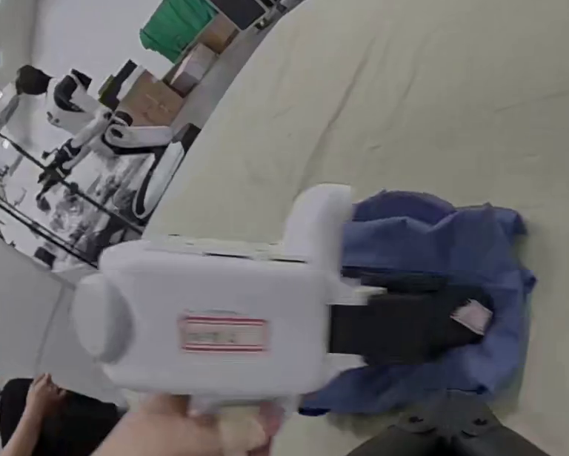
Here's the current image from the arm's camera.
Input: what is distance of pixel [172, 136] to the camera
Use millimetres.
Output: 3013 mm
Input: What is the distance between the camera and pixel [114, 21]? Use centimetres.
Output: 855.2 cm
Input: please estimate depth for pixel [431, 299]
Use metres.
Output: 0.225 m
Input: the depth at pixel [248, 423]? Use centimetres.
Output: 20.6 cm
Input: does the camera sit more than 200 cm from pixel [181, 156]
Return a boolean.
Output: true
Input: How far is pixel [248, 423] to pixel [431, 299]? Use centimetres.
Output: 12.1 cm
